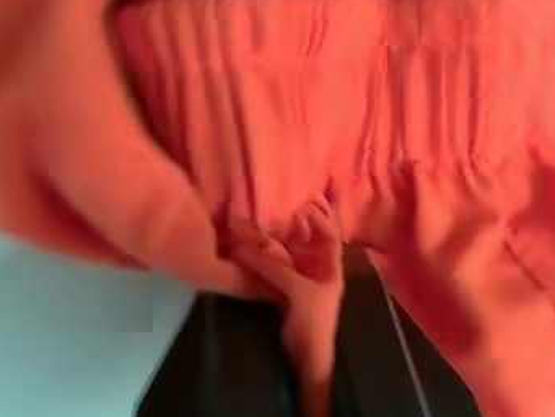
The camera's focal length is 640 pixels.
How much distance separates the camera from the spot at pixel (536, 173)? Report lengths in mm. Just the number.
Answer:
98
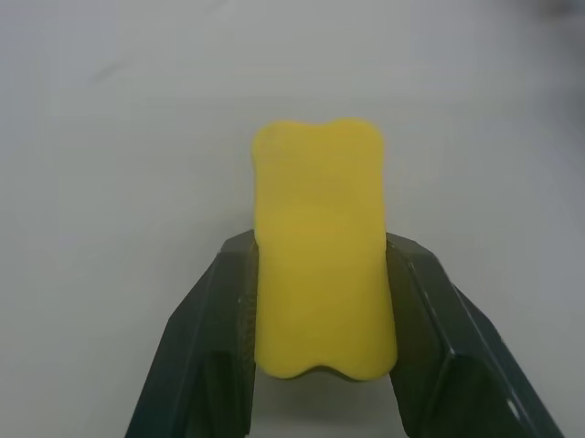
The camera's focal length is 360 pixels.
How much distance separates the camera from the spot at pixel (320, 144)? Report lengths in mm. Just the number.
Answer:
100
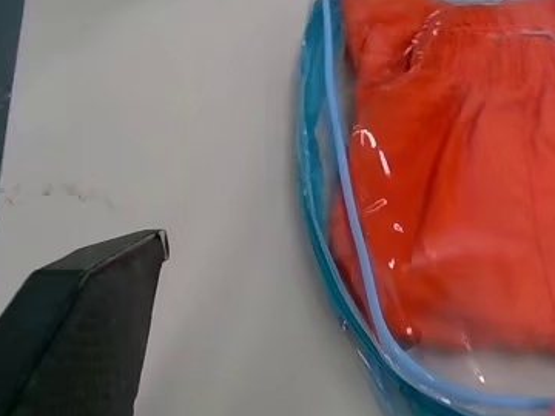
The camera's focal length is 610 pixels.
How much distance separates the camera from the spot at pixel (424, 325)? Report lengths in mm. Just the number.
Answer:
199
